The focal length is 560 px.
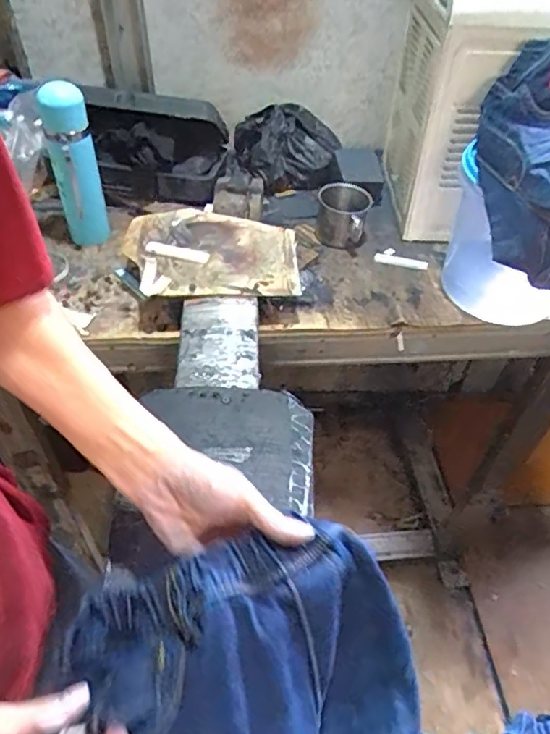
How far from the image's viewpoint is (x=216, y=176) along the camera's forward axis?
0.921 meters

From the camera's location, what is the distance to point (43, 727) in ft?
1.136

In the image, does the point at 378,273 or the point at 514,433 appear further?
the point at 514,433

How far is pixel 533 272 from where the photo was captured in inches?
24.54

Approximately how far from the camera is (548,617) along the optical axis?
4.422 ft

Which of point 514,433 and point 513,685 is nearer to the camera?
point 513,685

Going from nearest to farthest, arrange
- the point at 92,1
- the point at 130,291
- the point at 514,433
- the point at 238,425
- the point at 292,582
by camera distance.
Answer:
the point at 292,582 < the point at 238,425 < the point at 130,291 < the point at 92,1 < the point at 514,433

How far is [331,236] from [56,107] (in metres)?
0.431

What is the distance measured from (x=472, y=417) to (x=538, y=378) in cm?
20.5

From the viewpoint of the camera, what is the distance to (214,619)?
399 millimetres

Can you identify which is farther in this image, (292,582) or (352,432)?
(352,432)

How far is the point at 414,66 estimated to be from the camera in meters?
0.808

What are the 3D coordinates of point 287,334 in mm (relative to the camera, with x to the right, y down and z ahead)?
(18, -45, 776)

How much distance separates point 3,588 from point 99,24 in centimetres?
97.5

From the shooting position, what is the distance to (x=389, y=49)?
0.925m

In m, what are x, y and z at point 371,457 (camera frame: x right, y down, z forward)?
(0.269, 0.253, 1.564)

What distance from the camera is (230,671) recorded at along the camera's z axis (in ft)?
1.268

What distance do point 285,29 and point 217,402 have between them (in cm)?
77.4

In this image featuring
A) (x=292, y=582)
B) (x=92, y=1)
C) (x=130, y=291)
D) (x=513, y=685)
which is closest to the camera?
(x=292, y=582)

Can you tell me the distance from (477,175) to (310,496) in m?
0.427

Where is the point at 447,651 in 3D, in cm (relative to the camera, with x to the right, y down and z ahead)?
(38.2, 63.0, 124.0)

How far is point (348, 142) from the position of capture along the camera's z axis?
3.429 ft

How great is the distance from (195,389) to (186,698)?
0.310 metres
